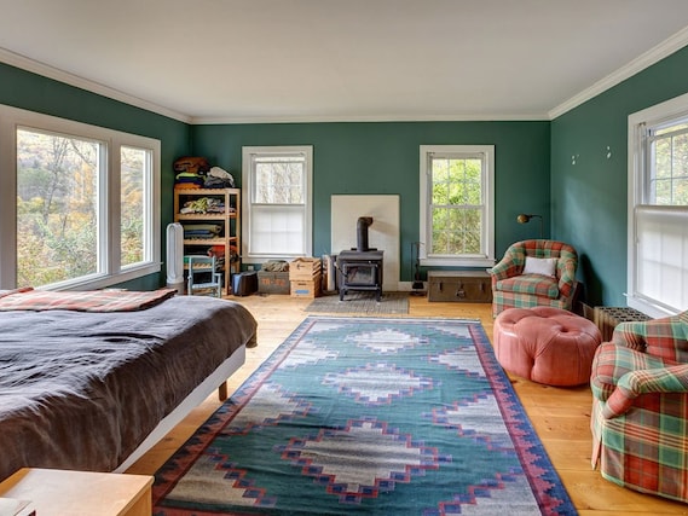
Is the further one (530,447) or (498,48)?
(498,48)

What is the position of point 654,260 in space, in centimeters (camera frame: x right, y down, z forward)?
(258, 2, 438)

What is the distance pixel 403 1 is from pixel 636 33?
1.84 meters

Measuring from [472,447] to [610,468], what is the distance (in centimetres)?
63

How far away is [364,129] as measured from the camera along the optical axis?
7.37 m

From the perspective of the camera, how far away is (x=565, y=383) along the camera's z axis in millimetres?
3549

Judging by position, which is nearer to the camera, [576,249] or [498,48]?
[498,48]

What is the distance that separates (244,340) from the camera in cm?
320

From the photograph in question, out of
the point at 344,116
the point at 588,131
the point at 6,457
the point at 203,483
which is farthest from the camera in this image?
the point at 344,116

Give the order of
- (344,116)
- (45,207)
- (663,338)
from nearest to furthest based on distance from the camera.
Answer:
(663,338), (45,207), (344,116)

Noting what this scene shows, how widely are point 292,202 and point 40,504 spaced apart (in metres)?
6.68

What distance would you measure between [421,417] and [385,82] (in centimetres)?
343

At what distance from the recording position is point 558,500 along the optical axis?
221cm

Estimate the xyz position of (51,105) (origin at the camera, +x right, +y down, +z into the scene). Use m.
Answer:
(-2.62, -1.37, 4.66)

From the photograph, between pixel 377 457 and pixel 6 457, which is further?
pixel 377 457

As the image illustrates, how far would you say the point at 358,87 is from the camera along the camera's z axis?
17.9ft

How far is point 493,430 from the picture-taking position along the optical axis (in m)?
2.90

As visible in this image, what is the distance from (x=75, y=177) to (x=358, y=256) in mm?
3358

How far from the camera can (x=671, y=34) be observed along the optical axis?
3.75 m

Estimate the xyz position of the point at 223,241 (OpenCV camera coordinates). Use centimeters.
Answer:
(-167, -23, 721)

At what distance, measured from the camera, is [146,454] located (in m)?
2.61

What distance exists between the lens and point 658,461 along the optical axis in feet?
7.25

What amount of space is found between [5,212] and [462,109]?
5.20m
